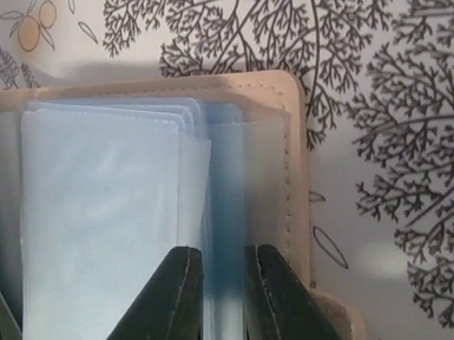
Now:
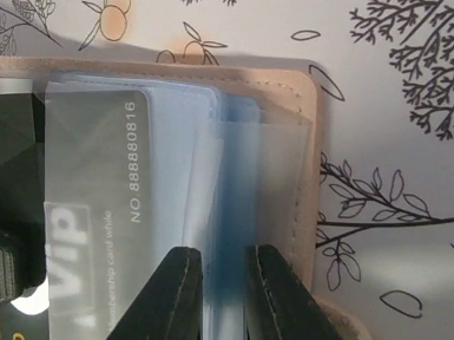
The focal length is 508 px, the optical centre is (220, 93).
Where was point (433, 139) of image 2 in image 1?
[435, 325]
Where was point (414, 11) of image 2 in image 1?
[420, 198]
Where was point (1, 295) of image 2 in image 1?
out of view
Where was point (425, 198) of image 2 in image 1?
out of view
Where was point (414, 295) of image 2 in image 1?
out of view
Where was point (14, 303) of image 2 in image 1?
out of view
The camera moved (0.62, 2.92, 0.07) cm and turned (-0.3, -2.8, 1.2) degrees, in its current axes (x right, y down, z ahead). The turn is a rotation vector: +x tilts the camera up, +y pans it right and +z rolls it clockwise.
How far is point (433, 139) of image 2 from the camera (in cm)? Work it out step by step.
In image 1: (435, 325)
Lens distortion: small
Corrected for the turn = (435, 325) rotated by (0.3, 2.8, -1.2) degrees = (469, 322)
Shift in y = 322 − 139 = 183 px
Pixels from centre = 322 − 93 = 229 px
Depth = (focal length × move down − pixels from centre × move ahead) / shift = (508 × 2.92 − 229 × 0.07) / 183 = (1483.36 − 16.03) / 183 = 1467.33 / 183 = 8.0 cm
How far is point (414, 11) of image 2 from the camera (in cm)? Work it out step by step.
In image 1: (420, 198)
Lens distortion: small
Corrected for the turn = (420, 198) rotated by (0.3, 2.8, -1.2) degrees = (451, 193)
Shift in y = 193 − 11 = 182 px
Pixels from centre = 193 − 93 = 100 px
Depth = (focal length × move down − pixels from centre × move ahead) / shift = (508 × 2.92 − 100 × 0.07) / 182 = (1483.36 − 7) / 182 = 1476.36 / 182 = 8.1 cm
